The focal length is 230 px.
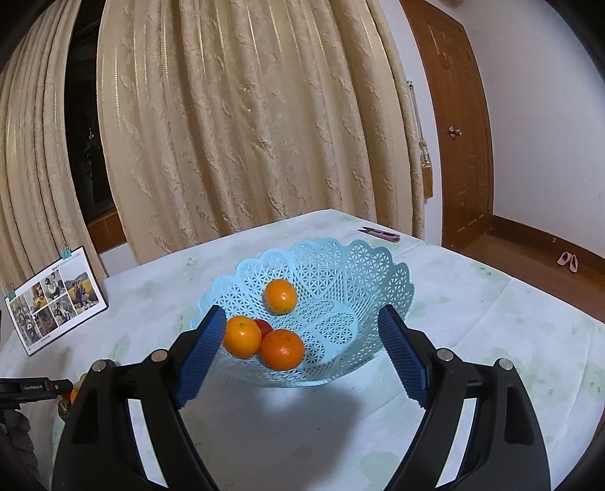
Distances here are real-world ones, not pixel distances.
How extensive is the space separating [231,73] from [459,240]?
1.843 m

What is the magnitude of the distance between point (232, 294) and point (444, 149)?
1513mm

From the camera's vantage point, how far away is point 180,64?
1.685 ft

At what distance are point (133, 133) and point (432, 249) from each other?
2.781 ft

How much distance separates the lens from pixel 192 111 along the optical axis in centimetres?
59.1

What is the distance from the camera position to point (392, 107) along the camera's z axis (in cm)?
76.5

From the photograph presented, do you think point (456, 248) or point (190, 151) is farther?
point (456, 248)

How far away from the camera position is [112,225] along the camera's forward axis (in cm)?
62.3

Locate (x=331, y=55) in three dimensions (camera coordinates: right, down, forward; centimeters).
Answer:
(11.9, -72.6, 65.1)

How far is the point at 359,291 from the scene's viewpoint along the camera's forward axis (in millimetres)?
258

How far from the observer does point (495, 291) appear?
20.4 centimetres

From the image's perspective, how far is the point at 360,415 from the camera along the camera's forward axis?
0.446 feet

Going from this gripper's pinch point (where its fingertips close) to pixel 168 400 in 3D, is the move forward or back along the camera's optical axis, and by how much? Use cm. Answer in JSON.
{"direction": "back", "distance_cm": 8.1}

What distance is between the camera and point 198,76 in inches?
19.08

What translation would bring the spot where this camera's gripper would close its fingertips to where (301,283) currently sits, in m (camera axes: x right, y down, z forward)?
(0.001, 0.010, 0.170)

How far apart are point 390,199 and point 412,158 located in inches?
8.37

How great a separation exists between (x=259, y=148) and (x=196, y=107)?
9.24 inches

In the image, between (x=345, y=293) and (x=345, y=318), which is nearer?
(x=345, y=318)

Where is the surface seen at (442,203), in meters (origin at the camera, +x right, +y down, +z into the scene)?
(0.935, -0.287, 1.298)

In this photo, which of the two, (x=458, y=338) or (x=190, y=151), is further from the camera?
(x=190, y=151)

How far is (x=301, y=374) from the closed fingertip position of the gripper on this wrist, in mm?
85

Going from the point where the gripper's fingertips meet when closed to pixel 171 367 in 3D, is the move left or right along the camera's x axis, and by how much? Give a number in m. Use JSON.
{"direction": "left", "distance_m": 0.046}

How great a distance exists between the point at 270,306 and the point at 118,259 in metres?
0.751

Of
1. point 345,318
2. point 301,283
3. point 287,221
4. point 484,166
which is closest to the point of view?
point 345,318

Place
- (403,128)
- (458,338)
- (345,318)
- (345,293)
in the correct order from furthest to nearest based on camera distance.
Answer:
(403,128) > (345,293) > (345,318) > (458,338)

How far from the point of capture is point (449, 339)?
17.4 cm

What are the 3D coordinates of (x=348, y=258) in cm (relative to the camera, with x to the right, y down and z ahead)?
(6.0, 1.3, 28.4)
